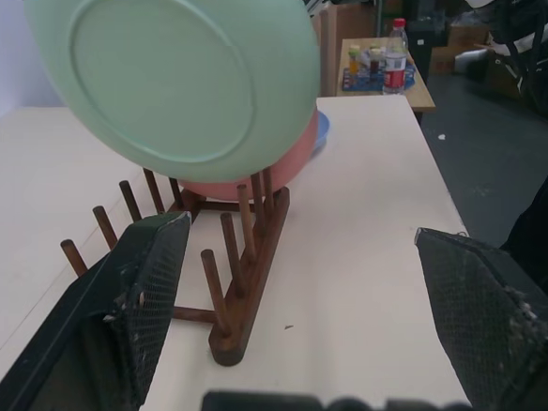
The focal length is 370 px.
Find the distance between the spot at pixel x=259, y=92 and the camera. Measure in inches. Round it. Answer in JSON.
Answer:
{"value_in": 8}
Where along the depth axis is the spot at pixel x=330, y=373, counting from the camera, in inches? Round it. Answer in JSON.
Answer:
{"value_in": 9}
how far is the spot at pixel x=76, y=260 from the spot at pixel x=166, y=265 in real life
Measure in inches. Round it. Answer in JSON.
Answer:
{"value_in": 6}
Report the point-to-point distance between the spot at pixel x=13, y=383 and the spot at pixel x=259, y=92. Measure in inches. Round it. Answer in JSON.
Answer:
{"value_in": 7}
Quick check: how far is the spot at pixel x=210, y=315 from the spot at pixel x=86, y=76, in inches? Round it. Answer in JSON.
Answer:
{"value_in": 7}
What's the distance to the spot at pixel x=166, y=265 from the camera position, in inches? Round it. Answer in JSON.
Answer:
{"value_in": 3}
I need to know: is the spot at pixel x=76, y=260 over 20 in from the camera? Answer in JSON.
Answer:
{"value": false}
